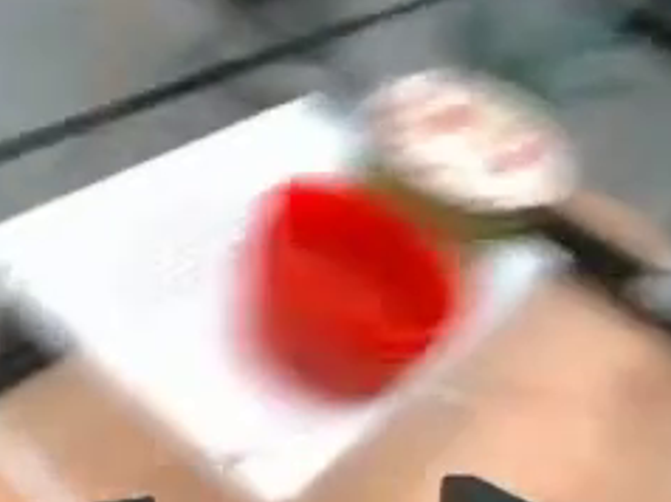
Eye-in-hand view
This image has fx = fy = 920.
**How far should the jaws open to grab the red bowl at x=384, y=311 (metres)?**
It measures about 0.111 m.

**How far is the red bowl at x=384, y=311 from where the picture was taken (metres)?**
Depth: 0.543 m.

